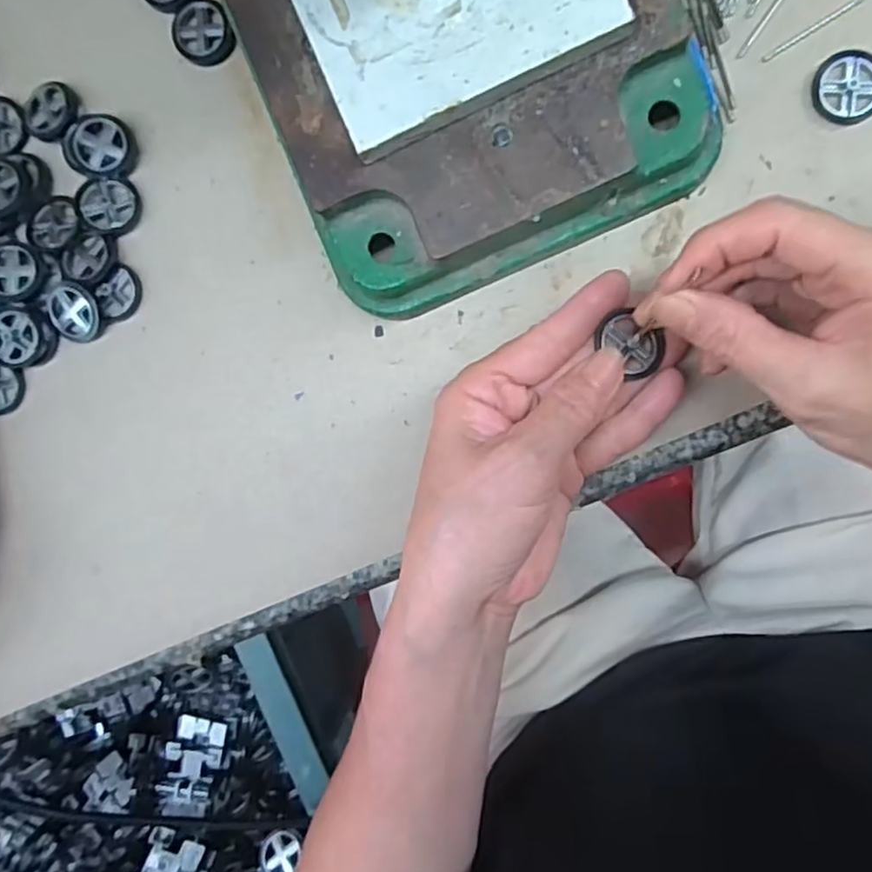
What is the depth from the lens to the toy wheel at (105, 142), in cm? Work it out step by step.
Edge pixels: (62, 146), (137, 146)
Physical span across the line of sight ≈ 3.4 cm
Span in the image = 137 - 62 = 75 px
Focal length ≈ 680 px
Distance from the camera = focal length · physical span / span in the image = 680 · 3.4 / 75 = 30.8 cm
